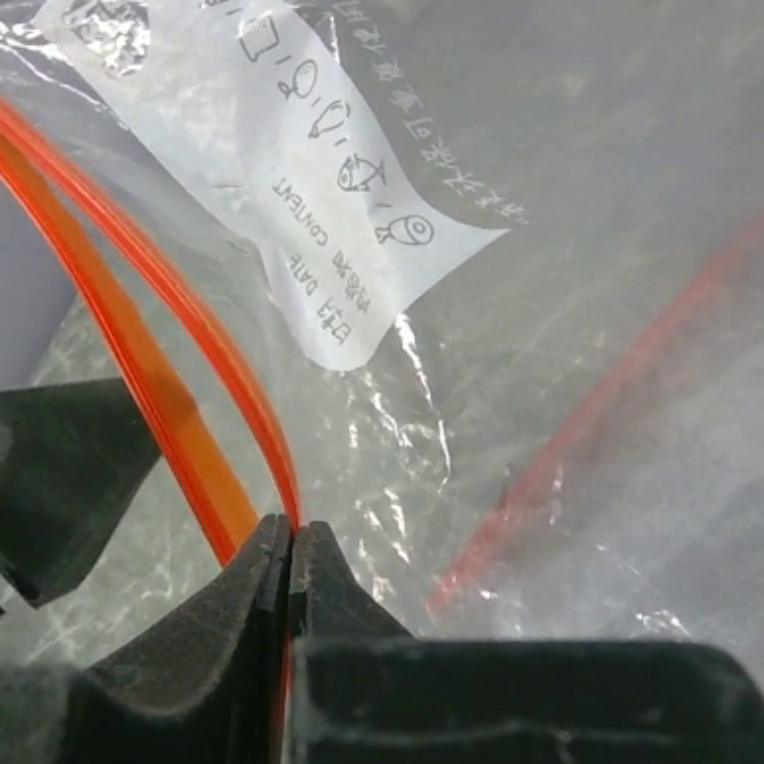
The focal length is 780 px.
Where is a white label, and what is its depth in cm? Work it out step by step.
Location: (208, 66)
Edge pixels: (193, 194), (336, 61)
Apparent size = √((336 - 193)² + (194 - 61)²) = 195 px
Actual size ≈ 4.8 cm
Depth = focal length · actual size / apparent size = 780 · 4.8 / 195 = 19.2 cm
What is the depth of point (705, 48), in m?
0.321
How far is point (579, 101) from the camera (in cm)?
35.4
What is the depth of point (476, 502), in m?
0.316
